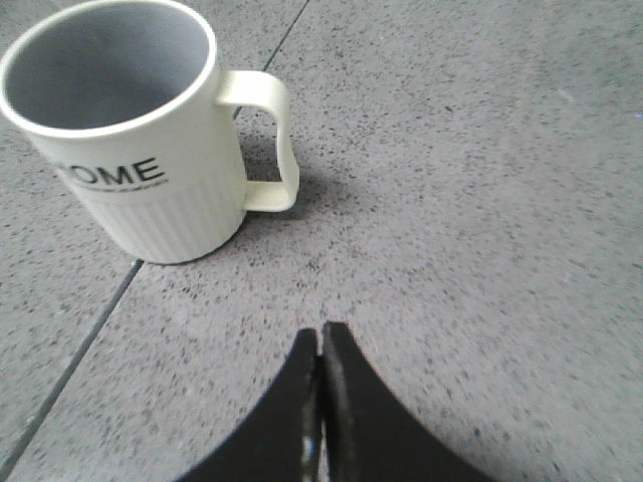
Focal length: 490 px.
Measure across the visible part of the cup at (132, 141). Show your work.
True size ≈ 7.5 cm
Endpoints: (73, 192), (219, 66)
Size in pixels = √((219 - 73)² + (192 - 66)²) = 193 px
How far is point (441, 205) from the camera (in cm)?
25.3
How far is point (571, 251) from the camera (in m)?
0.232
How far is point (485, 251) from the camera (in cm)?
23.5
